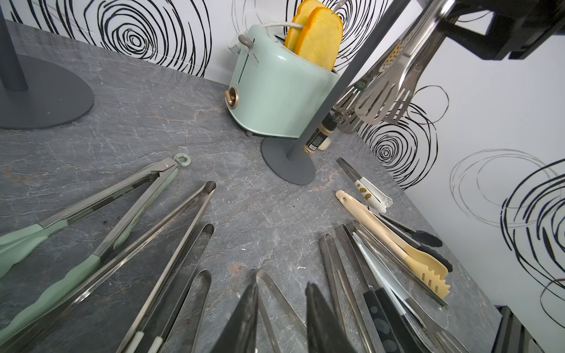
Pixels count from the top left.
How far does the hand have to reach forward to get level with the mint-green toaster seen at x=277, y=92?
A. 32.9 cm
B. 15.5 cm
A. 32.9 cm
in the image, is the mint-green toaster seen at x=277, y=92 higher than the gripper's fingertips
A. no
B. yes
B. yes
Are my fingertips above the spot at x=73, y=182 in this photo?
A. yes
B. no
B. no
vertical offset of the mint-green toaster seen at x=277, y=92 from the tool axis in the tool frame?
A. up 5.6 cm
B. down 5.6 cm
A. up 5.6 cm
